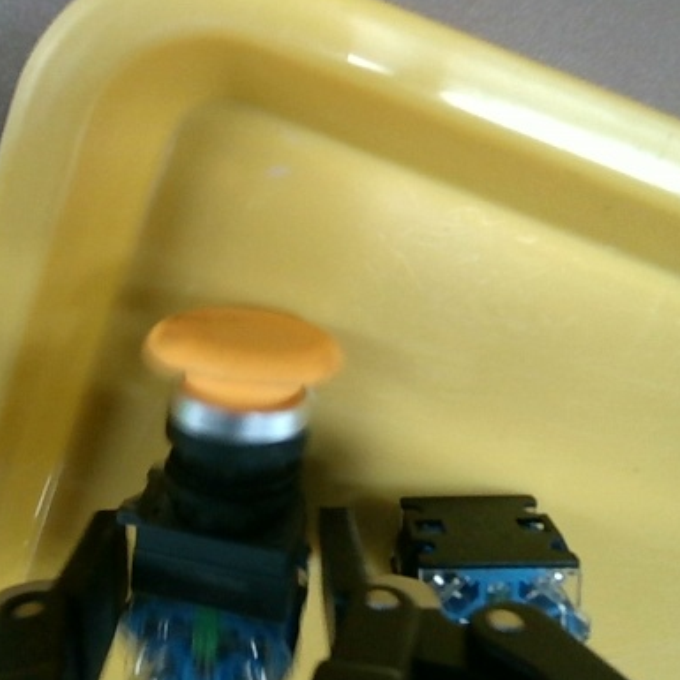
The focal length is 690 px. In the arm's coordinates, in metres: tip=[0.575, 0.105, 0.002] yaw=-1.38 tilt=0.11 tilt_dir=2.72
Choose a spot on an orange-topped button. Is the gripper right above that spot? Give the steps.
Orange-topped button: pixel (241, 359)
Going straight down, the gripper lands at: (222, 544)
Offset right in the picture ≈ 0.007 m
Offset up in the picture ≈ 0.054 m
Picture right, in the arm's axes = (cos(yaw), sin(yaw)) = (cos(-1.38), sin(-1.38)) = (0.190, -0.982)
Picture up, in the arm's axes = (-sin(yaw), cos(yaw)) = (0.982, 0.190)
Move = offset right × picture right + offset up × picture up = 0.007 × (0.190, -0.982) + 0.054 × (0.982, 0.190) = (0.054, 0.003) m
Target = tip + move = (0.575, 0.105) + (0.054, 0.003) = (0.629, 0.108) m
Distance to move = √(0.054² + 0.003²) = 0.054 m
Lined up (within 0.02 m)? 0.054 ≥ 0.02, so no
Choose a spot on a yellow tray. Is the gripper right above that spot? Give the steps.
Yellow tray: pixel (567, 285)
Going straight down, the gripper lands at: (222, 544)
Offset right in the picture ≈ 0.078 m
Offset up in the picture ≈ 0.062 m
Picture right, in the arm's axes = (cos(yaw), sin(yaw)) = (cos(-1.38), sin(-1.38)) = (0.190, -0.982)
Picture up, in the arm's axes = (-sin(yaw), cos(yaw)) = (0.982, 0.190)
Move = offset right × picture right + offset up × picture up = 0.078 × (0.190, -0.982) + 0.062 × (0.982, 0.190) = (0.076, -0.065) m
Target = tip + move = (0.575, 0.105) + (0.076, -0.065) = (0.651, 0.040) m
Distance to move = √(0.076² + (-0.065)²) = 0.100 m
Lined up (within 0.02 m)? 0.100 ≥ 0.02, so no
